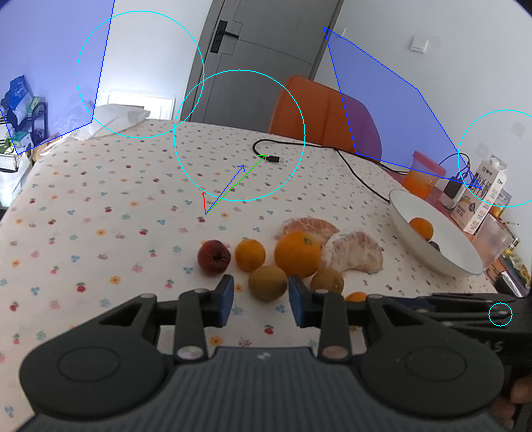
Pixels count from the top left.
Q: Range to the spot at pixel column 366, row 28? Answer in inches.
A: 44.1
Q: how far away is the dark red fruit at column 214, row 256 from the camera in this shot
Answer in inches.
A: 6.8
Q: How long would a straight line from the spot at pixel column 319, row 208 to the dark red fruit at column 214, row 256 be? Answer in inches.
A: 7.3
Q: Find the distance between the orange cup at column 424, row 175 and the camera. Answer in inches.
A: 20.3
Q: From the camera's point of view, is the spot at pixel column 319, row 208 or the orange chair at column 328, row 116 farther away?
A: orange chair at column 328, row 116
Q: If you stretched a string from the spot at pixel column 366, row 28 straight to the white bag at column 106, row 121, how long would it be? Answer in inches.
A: 64.4
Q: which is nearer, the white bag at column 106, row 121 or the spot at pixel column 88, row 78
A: white bag at column 106, row 121
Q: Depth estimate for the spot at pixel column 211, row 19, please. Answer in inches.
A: 44.9
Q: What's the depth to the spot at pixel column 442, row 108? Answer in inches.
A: 31.9
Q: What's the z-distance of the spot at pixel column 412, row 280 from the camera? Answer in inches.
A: 10.0
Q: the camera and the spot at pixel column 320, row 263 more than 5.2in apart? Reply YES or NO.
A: YES.
